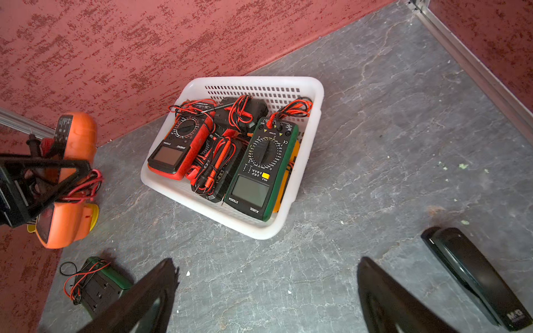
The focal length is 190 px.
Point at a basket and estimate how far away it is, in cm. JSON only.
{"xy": [278, 90], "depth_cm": 36.8}
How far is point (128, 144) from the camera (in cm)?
67.8
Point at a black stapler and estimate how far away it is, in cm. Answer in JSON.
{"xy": [450, 245], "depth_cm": 22.3}
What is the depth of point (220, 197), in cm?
34.2
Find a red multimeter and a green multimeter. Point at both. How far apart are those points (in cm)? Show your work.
Red multimeter: at (171, 158), depth ≈ 37.7 cm
Green multimeter: at (256, 182), depth ≈ 32.1 cm
Offset in the image plane ≈ 17.8 cm
Depth offset = 37.7 − 32.1 = 5.6 cm
Total distance = √(offset in the image plane² + depth offset²) = √(17.8² + 5.6²) = 18.7 cm
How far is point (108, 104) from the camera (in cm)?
62.1
